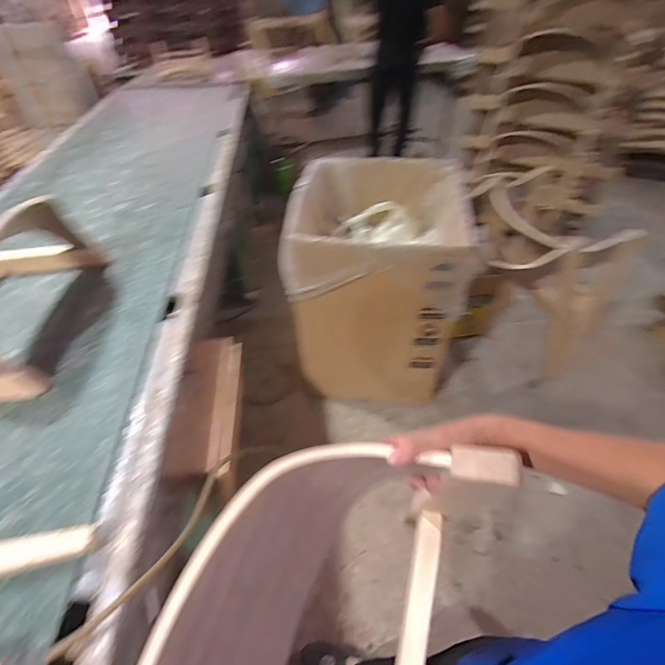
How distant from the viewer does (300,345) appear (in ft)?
4.436

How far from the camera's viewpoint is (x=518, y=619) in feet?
3.600

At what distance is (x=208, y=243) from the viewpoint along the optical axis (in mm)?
1187

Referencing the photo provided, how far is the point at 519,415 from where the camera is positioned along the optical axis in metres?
1.642

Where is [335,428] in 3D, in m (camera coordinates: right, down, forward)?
(0.012, 0.386, 1.484)

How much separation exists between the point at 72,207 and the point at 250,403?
3.249 feet

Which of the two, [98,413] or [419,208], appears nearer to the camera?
[98,413]

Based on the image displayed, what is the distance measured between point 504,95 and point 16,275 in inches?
80.80

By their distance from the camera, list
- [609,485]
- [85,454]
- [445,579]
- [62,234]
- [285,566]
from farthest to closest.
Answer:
[445,579], [62,234], [85,454], [285,566], [609,485]

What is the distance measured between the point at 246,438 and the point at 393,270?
891 millimetres

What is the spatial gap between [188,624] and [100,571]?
33.9cm

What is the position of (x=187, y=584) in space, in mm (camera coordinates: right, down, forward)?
(-131, 229, 336)

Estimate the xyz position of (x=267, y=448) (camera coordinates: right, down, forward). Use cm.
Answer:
(-17.5, 31.5, 100.7)

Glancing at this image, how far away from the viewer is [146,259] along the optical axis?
112.1cm

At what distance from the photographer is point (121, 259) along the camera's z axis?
1.135 m

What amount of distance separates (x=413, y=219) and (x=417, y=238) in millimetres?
74

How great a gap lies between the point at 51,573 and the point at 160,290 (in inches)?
26.17

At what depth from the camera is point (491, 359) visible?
5.220 feet

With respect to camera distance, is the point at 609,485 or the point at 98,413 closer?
the point at 609,485

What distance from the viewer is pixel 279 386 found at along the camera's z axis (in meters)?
1.504

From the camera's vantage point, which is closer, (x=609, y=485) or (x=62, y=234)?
(x=609, y=485)

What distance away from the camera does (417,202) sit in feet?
4.514

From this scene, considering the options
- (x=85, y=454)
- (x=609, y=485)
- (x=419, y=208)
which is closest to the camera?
(x=609, y=485)
